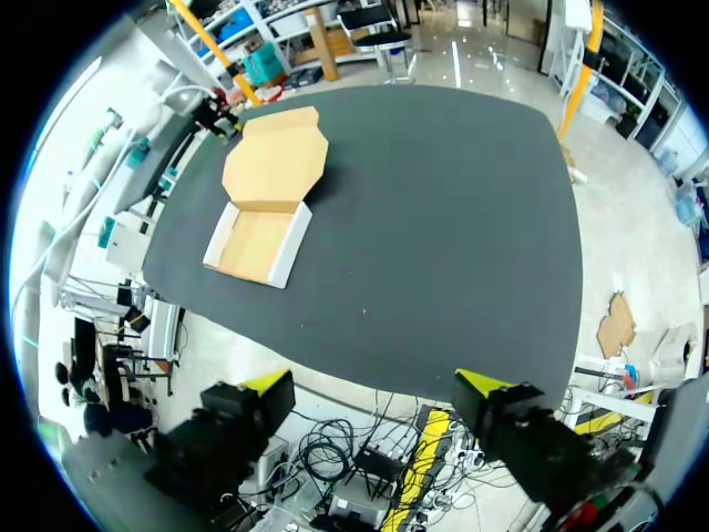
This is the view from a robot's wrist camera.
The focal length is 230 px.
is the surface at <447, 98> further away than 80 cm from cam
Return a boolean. False
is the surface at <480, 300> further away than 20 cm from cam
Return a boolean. True
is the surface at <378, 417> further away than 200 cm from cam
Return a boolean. False
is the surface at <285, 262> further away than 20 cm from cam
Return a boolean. True
